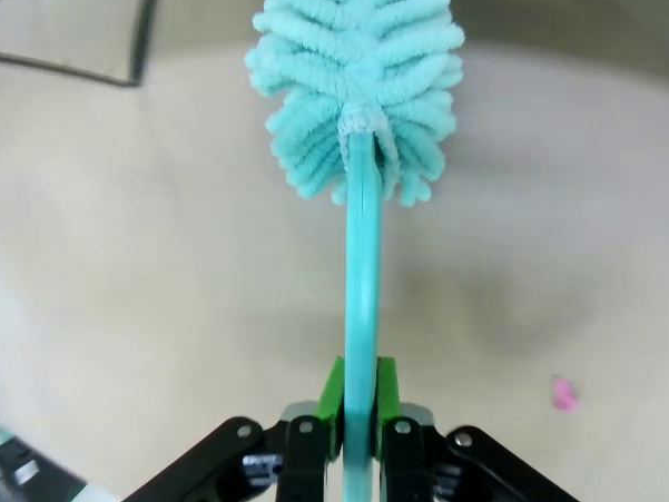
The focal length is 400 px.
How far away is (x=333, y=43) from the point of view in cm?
12.3

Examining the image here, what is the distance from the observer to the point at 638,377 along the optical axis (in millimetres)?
188

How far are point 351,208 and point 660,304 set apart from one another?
0.654 ft

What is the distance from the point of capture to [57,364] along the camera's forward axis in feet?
1.01

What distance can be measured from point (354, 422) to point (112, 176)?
239 millimetres

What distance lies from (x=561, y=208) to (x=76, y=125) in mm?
336

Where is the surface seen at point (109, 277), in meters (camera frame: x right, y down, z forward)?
(-0.169, 0.019, 0.269)

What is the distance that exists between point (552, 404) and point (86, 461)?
17.23 inches

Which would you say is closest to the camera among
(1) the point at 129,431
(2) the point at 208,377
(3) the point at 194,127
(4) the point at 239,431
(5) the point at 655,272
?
(4) the point at 239,431

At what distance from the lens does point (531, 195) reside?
191mm

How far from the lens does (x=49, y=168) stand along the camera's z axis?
270 millimetres

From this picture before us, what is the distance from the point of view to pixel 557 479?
0.693 feet

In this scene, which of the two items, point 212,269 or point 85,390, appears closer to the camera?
point 212,269

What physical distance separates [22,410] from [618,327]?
583 millimetres

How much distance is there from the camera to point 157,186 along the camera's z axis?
0.24m

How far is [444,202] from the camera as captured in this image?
204 millimetres

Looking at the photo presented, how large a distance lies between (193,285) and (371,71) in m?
0.18

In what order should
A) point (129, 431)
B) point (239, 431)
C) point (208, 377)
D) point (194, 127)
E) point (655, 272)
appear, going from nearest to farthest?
point (239, 431) < point (655, 272) < point (194, 127) < point (208, 377) < point (129, 431)

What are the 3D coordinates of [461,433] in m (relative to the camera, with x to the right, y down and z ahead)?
(0.035, 0.050, 0.098)

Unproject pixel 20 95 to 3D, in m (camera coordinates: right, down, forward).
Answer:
(-0.291, -0.147, 0.271)

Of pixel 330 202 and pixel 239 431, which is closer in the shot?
pixel 239 431

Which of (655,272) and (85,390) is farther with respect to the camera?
(85,390)

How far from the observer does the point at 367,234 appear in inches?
4.74
